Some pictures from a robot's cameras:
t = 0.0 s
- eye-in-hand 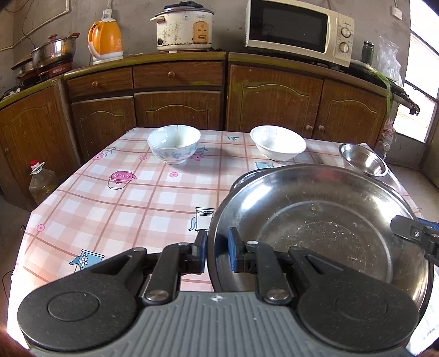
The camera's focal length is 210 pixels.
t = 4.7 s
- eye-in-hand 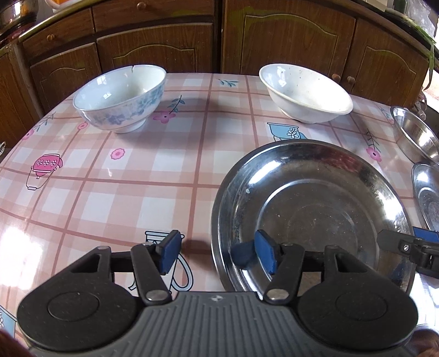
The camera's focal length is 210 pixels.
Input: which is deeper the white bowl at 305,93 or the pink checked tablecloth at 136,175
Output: white bowl
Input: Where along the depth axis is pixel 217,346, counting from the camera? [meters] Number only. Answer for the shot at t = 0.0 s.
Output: 0.041
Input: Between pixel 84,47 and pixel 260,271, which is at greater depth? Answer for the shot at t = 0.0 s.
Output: pixel 84,47
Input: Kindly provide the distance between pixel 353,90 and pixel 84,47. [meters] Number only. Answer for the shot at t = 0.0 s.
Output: 1.422
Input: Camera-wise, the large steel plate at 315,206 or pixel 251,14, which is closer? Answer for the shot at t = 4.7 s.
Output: large steel plate at 315,206
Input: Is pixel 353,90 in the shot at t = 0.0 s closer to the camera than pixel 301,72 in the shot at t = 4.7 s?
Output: no
